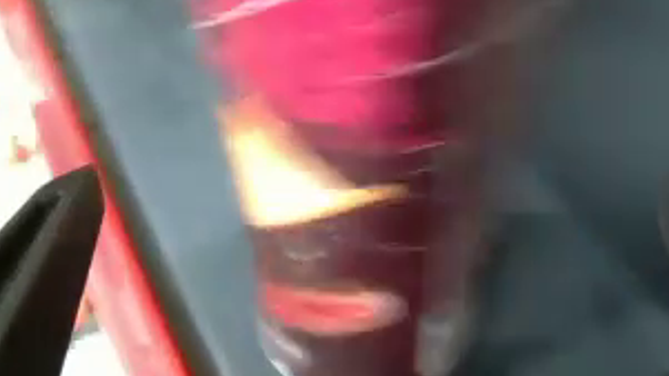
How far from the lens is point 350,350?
0.199 m

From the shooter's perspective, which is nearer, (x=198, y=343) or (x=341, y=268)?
(x=341, y=268)

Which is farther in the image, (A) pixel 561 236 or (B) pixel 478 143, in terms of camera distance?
(A) pixel 561 236

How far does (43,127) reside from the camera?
34.7cm

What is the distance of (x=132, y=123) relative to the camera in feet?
1.031

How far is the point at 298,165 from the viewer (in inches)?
6.18

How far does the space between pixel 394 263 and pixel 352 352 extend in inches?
1.59

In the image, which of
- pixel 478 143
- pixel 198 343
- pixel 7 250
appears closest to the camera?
pixel 7 250

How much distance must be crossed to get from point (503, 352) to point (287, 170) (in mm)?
114

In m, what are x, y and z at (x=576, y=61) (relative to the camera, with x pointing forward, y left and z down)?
(0.333, -0.110, -0.058)

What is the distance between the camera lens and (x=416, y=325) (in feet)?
0.621

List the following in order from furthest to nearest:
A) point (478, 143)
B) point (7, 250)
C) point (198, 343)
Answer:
point (198, 343)
point (478, 143)
point (7, 250)

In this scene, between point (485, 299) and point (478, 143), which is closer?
point (478, 143)

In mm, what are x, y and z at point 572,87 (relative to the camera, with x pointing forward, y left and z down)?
(320, -104, -44)

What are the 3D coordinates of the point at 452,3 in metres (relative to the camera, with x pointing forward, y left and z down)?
(0.127, -0.020, -0.032)

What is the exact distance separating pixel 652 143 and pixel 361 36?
8.18 inches

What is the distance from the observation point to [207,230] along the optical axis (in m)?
0.272

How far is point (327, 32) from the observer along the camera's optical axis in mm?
130

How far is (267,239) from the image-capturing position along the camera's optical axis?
0.606 ft

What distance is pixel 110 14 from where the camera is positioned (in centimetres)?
37.3

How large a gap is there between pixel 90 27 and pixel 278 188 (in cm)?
24.3

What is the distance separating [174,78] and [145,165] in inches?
2.15
